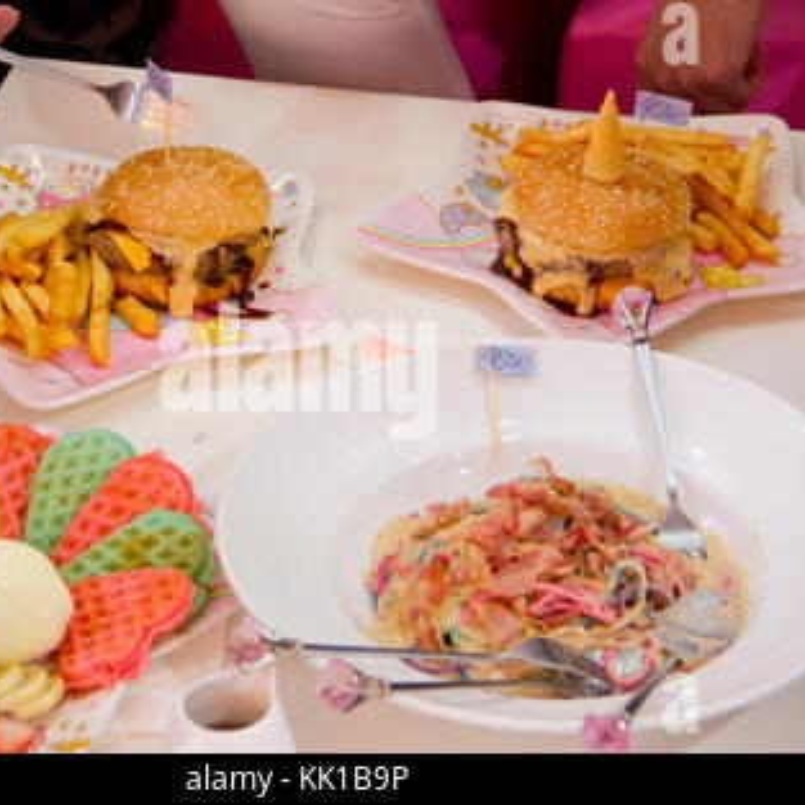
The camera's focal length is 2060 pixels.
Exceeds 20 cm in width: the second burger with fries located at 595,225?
nope

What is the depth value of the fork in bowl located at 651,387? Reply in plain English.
100.2 cm.

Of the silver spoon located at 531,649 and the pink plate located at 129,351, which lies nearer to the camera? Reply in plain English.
That would be the silver spoon.

